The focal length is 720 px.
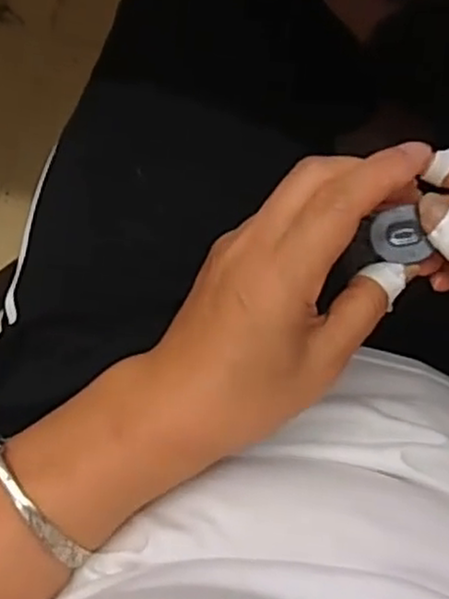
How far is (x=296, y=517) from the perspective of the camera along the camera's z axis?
30.8 centimetres

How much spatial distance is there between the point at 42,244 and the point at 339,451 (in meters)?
0.243

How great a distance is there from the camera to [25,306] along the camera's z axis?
1.543ft

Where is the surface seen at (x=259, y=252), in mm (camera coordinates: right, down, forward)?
(13, -19, 277)

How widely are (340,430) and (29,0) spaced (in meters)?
0.831

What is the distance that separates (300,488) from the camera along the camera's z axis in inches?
12.37

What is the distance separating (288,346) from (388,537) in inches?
3.77

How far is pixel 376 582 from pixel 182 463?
0.291ft

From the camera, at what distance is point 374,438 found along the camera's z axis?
34.5cm

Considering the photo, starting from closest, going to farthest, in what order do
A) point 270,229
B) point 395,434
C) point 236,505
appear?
1. point 270,229
2. point 236,505
3. point 395,434

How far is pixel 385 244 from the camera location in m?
0.314

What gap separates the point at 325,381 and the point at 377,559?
0.074 meters

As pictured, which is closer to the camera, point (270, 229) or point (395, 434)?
point (270, 229)

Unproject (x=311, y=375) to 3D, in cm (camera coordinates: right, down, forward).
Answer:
(3.4, 3.0, 29.5)

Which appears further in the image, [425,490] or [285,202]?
[425,490]

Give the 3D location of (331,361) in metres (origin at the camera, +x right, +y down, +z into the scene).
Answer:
(0.043, 0.024, 0.300)

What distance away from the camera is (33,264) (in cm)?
47.4

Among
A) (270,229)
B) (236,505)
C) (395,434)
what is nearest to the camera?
(270,229)

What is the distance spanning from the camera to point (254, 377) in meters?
0.284

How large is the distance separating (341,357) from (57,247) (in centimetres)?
23.4

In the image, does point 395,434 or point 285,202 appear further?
point 395,434

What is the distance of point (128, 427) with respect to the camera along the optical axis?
0.291 metres

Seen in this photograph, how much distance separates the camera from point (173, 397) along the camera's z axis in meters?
0.289
